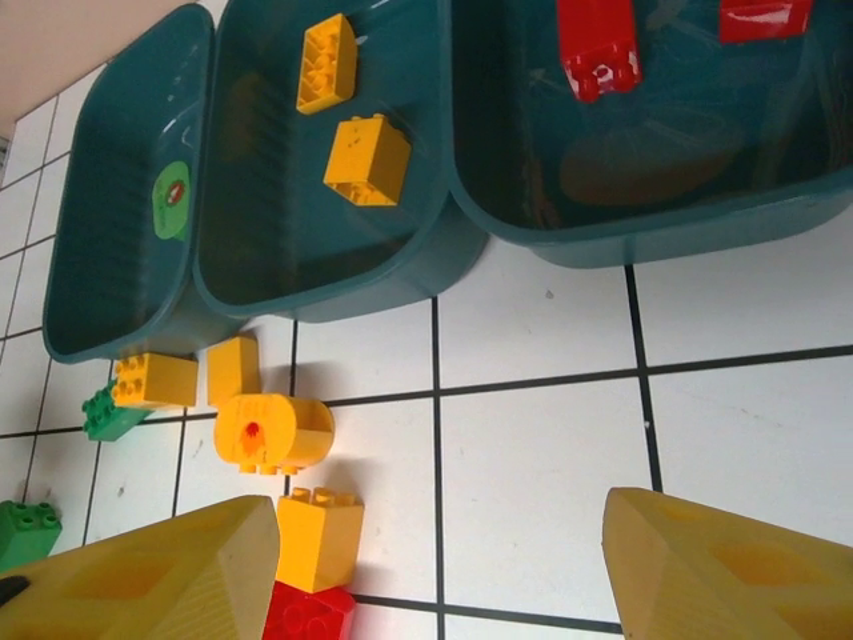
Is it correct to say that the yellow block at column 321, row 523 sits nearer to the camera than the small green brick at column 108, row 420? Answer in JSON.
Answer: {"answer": "yes"}
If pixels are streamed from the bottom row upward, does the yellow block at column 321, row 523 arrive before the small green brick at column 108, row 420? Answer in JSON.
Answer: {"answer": "yes"}
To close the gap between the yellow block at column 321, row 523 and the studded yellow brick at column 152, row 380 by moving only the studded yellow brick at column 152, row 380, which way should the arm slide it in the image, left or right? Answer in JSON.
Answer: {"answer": "right"}
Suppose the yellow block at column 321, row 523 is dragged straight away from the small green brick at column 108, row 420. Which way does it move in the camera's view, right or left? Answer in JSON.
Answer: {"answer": "right"}
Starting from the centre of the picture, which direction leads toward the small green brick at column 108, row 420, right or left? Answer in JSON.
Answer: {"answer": "left"}
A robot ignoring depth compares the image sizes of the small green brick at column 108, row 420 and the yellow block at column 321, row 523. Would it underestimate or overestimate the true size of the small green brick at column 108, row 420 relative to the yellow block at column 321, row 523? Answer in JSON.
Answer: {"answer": "underestimate"}
